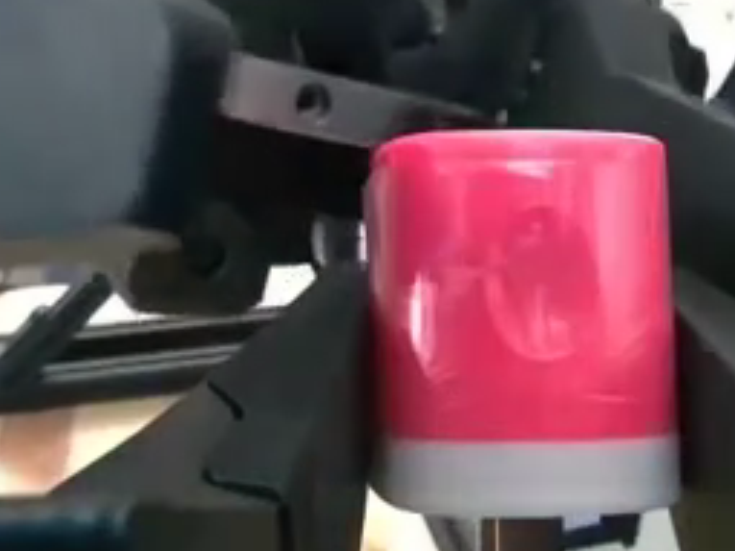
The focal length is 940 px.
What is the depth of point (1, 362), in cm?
60.1
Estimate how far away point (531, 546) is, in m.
0.091
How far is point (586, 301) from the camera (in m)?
0.084
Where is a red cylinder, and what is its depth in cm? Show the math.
Pixel: (520, 321)
Opposite edges: (517, 132), (527, 518)
Size in pixels = sqrt((527 - 517)**2 + (518 - 132)**2) = 386 px
Actual size ~ 3.5 cm
Depth = focal length * actual size / size in pixels = 940 * 3.5 / 386 = 8.5 cm
